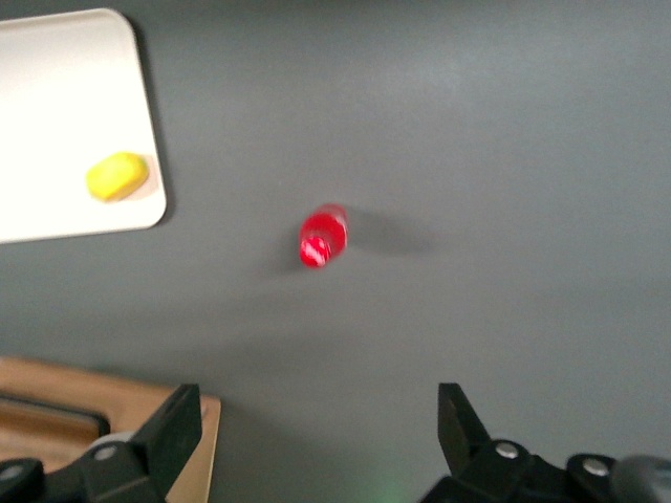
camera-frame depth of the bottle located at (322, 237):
15.0 inches.
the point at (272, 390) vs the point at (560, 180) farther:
The point at (272, 390).
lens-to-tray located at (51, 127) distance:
20.4 inches.
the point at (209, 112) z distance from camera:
20.1 inches.
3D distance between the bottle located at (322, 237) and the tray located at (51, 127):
16.2 inches.
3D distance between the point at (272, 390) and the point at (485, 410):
12.2 inches.
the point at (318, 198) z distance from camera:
20.7 inches.
